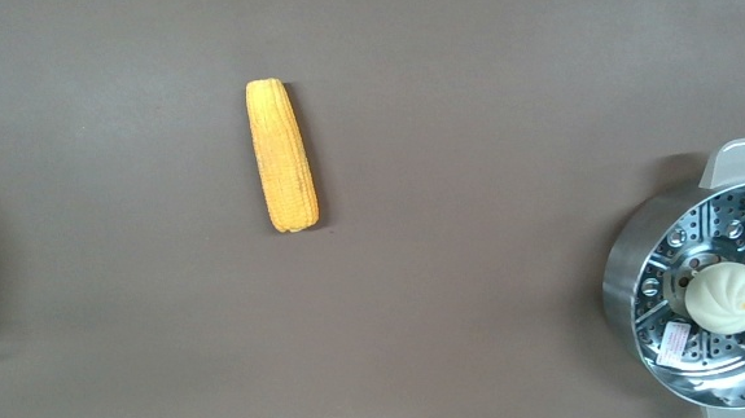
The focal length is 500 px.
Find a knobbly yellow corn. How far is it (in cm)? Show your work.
Location: (277, 141)
Edges: (263, 81), (298, 230)
Size in the image = √((298 − 263)² + (230 − 81)²) = 153 px
Actual size ≈ 15.2 cm
Distance from the camera = focal length × actual size ÷ size in the image = 500 × 15.2 ÷ 153 = 49.7 cm
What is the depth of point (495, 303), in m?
0.577
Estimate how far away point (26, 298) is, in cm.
58.6
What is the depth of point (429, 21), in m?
0.505
